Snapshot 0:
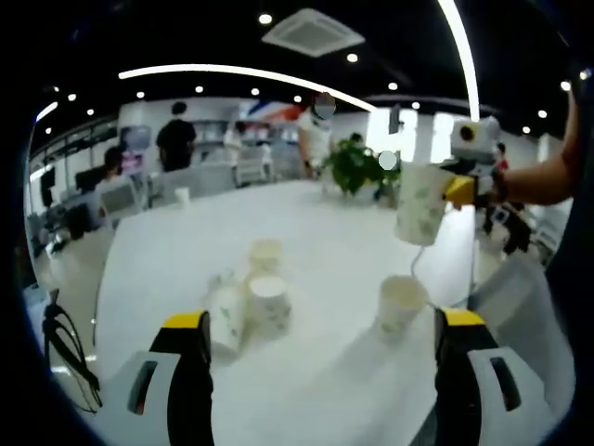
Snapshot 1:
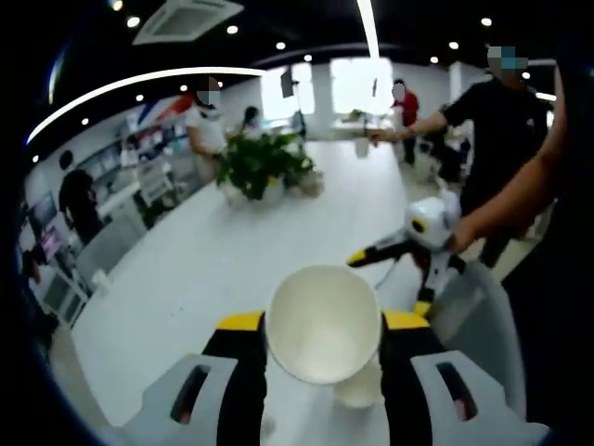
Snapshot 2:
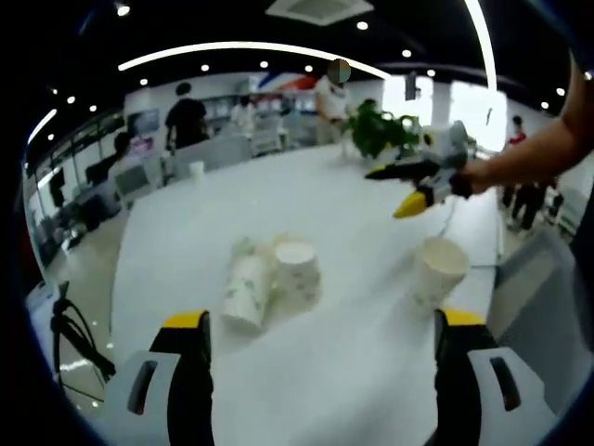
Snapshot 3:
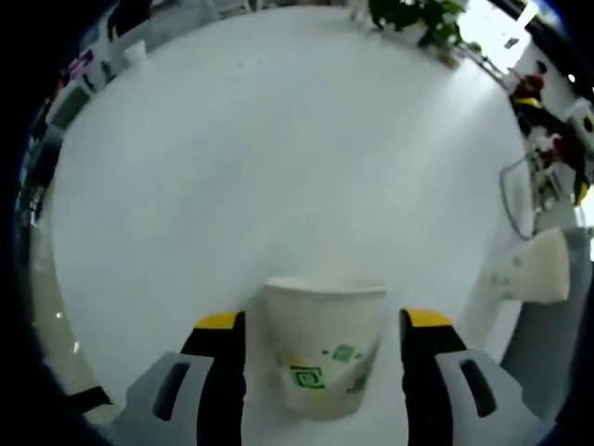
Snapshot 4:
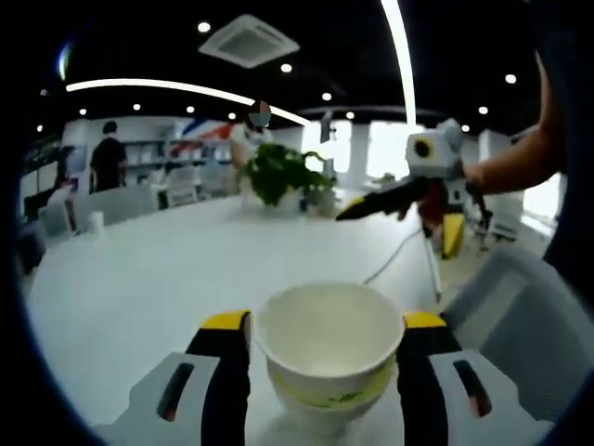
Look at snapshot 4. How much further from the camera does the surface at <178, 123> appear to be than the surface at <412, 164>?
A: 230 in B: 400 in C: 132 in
C
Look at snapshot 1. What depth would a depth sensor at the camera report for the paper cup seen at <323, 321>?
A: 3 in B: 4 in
B
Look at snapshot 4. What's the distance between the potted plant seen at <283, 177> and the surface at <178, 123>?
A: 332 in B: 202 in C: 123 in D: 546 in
B
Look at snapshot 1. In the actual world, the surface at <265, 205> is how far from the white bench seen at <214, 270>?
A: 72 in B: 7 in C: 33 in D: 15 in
D
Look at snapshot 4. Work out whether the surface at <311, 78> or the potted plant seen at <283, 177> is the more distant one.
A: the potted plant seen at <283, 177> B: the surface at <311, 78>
B
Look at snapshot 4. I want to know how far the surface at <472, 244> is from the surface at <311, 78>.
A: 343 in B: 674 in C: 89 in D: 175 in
D
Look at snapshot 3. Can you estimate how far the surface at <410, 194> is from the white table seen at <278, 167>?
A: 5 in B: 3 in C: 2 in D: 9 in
A
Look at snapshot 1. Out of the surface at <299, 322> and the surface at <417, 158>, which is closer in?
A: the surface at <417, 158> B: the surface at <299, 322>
B
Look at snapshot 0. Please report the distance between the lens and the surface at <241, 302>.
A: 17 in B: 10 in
B
